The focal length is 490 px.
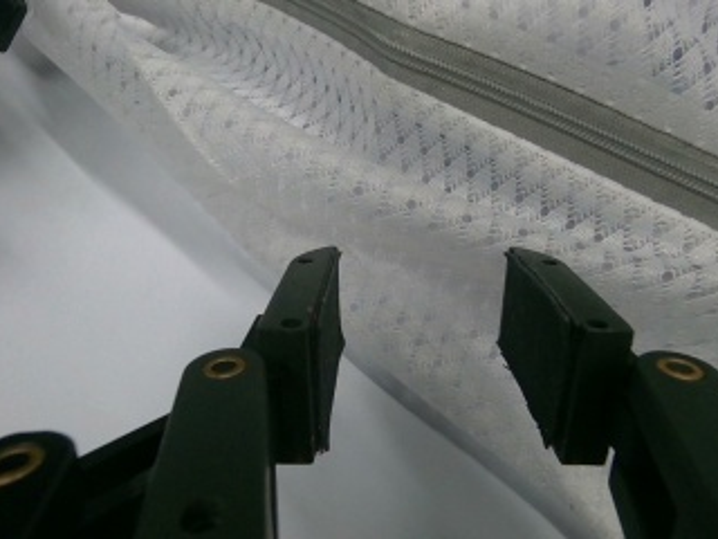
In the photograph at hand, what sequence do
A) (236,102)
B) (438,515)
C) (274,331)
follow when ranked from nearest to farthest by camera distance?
(274,331) → (438,515) → (236,102)

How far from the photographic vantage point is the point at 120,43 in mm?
156

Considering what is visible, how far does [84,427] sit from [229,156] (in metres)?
0.083

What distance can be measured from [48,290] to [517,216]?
0.135m

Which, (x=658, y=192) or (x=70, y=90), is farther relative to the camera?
(x=70, y=90)

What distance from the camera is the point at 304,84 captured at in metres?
0.152

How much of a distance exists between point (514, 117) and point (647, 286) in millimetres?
56

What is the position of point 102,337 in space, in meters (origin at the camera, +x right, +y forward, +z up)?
(-0.071, 0.138, -0.019)

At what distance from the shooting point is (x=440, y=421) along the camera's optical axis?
124 mm

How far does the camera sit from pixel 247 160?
0.145 m

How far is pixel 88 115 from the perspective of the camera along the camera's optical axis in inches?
6.93

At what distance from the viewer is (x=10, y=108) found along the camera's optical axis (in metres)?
0.179

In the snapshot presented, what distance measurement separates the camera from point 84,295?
0.144 meters

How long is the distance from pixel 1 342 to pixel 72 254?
30mm

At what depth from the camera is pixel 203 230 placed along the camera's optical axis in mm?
151

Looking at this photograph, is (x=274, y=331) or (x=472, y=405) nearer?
(x=274, y=331)

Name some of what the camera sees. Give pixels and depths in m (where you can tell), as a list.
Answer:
- zipper [582, 124]: 0.129 m
- mesh bag [445, 183]

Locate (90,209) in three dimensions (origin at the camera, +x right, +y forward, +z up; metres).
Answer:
(-0.085, 0.158, 0.019)
